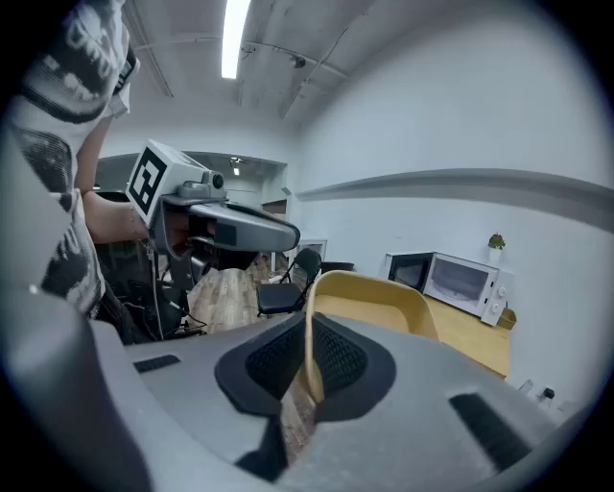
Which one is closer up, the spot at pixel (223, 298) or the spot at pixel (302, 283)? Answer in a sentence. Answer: Of the spot at pixel (302, 283) and the spot at pixel (223, 298), the one nearer the lens is the spot at pixel (223, 298).
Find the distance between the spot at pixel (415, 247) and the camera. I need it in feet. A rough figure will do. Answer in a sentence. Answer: The z-distance from the camera to the spot at pixel (415, 247) is 3 ft.
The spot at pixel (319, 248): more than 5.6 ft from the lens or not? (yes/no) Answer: yes
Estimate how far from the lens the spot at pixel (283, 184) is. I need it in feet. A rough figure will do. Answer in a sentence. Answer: Measured from the camera, the spot at pixel (283, 184) is 10 ft away.
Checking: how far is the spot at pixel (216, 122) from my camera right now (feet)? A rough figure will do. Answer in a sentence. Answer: Looking through the camera, the spot at pixel (216, 122) is about 7 ft away.
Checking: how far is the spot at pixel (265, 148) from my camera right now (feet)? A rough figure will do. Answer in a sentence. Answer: The estimated depth of the spot at pixel (265, 148) from the camera is 9 ft.
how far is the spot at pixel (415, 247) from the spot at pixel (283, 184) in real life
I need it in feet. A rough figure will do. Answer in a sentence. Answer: A straight line from the spot at pixel (283, 184) to the spot at pixel (415, 247) would be 10 ft long.
